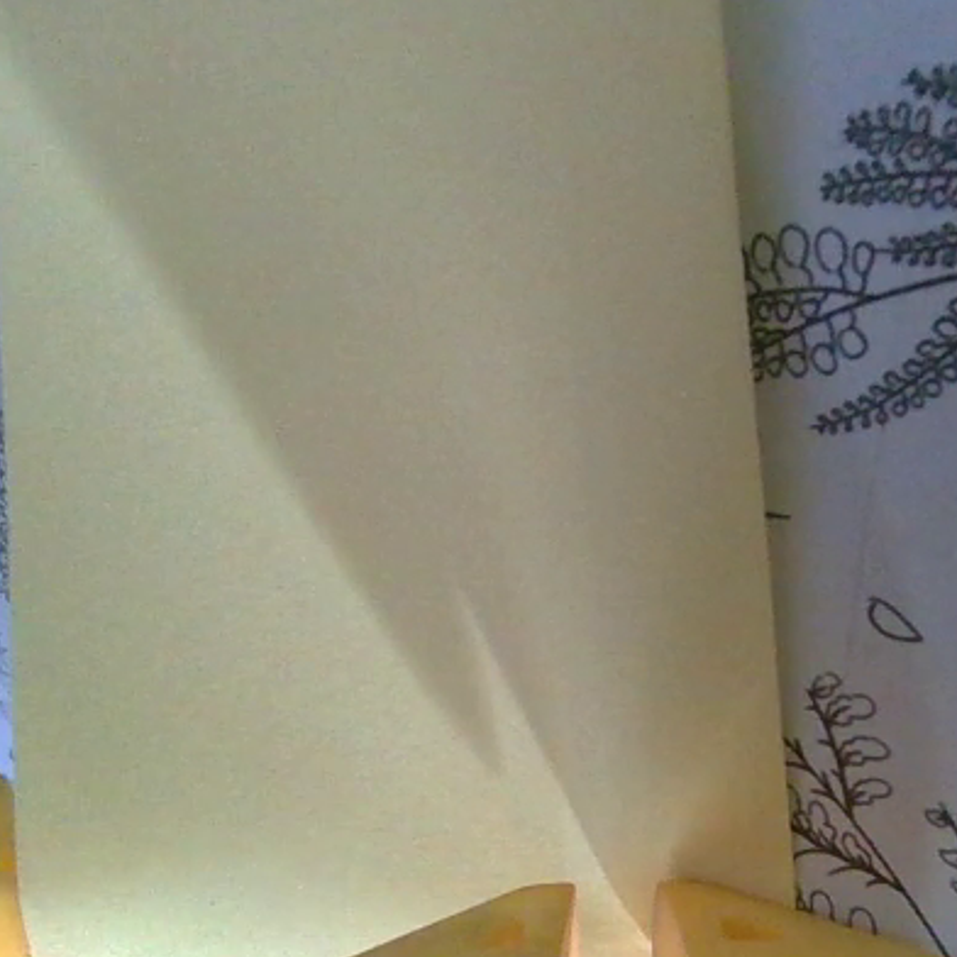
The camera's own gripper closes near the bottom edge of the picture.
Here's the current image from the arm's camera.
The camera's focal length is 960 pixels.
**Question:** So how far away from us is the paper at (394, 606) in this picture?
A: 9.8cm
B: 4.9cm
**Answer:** A

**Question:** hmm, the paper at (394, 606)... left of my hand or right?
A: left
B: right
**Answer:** A

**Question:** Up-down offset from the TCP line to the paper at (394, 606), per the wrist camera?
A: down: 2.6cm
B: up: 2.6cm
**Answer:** B

